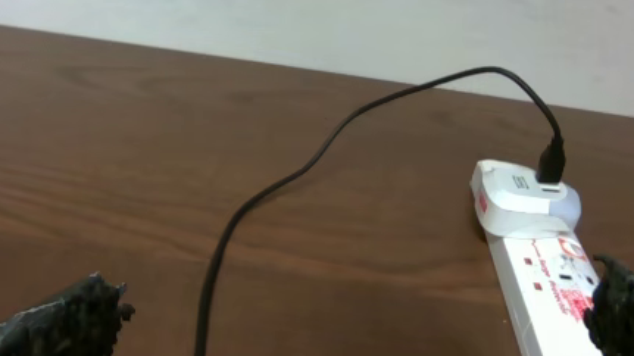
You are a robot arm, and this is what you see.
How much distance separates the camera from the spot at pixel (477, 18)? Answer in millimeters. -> 558 mm
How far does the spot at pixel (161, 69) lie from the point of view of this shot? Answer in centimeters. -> 56.1 cm
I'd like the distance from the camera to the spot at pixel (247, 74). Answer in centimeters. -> 57.4 cm
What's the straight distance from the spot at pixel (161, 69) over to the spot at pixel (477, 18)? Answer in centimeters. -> 38.3 cm
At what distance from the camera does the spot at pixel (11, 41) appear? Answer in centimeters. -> 59.2 cm
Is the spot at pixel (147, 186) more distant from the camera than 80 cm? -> nope
